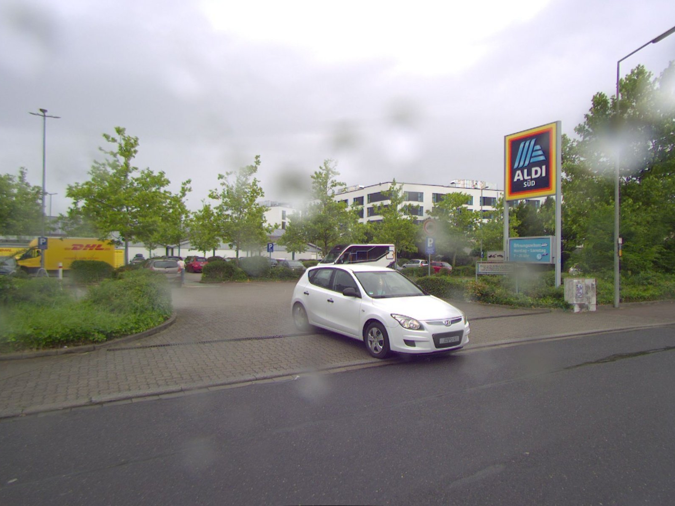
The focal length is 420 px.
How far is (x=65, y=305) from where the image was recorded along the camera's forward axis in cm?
819

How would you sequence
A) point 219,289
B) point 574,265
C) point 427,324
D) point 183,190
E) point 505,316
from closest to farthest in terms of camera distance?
1. point 427,324
2. point 505,316
3. point 219,289
4. point 574,265
5. point 183,190

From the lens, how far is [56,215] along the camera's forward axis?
80.6 feet

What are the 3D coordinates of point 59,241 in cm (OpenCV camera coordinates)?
(-2058, -80, 3056)

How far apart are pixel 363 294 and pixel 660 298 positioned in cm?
1490

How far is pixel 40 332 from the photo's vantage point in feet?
21.2

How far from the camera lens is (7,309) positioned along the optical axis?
23.7 ft

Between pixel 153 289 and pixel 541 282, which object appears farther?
pixel 541 282

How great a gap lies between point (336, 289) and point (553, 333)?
506 cm

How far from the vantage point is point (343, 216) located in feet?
107

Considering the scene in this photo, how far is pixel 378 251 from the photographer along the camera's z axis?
101ft

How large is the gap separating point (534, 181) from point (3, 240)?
4270cm

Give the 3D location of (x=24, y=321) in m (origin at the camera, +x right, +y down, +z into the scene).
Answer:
(-5.13, 1.07, 6.76)

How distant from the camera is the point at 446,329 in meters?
6.78

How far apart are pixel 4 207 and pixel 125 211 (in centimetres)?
614

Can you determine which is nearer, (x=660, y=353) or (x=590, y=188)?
(x=660, y=353)

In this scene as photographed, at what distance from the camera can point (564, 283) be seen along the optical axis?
1328 centimetres

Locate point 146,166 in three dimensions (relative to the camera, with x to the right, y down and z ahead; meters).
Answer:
(-11.72, -5.09, 25.40)

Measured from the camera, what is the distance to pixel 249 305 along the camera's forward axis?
11.5 meters

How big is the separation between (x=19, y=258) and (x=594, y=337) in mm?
34884

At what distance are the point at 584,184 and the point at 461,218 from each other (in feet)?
69.3

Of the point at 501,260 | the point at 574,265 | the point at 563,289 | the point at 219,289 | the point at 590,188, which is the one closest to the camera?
the point at 563,289

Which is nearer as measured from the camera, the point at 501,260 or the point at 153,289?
the point at 153,289
